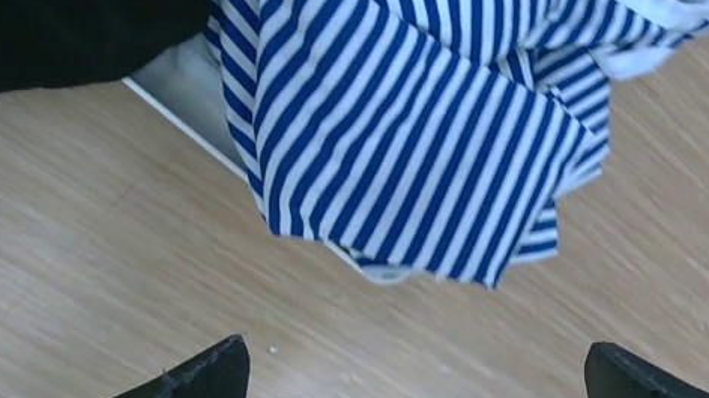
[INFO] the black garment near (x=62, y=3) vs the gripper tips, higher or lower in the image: Higher
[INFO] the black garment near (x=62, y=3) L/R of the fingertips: Left
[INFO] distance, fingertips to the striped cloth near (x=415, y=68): 5 inches
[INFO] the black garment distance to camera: 9 inches
